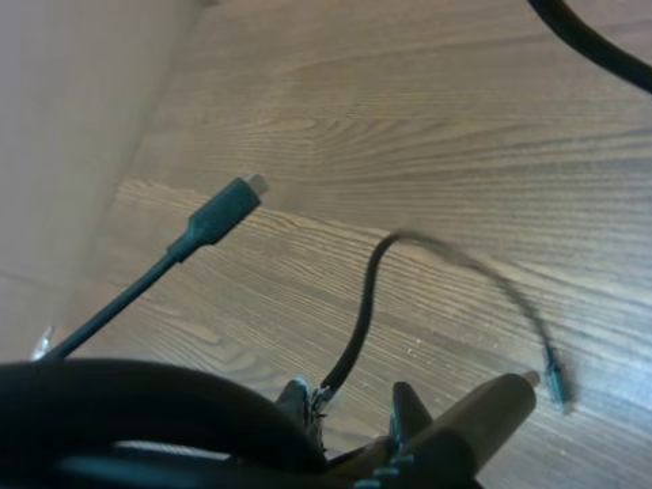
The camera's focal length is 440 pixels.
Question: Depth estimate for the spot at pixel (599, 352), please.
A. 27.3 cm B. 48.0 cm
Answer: A

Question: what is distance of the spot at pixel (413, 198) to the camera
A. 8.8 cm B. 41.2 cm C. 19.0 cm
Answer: B

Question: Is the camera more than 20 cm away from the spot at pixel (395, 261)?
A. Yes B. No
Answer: A

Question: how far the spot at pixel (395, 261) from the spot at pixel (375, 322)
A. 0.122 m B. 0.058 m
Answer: B

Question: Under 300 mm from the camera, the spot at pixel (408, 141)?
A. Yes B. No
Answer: B

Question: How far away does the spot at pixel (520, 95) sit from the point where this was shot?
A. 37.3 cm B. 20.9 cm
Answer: A

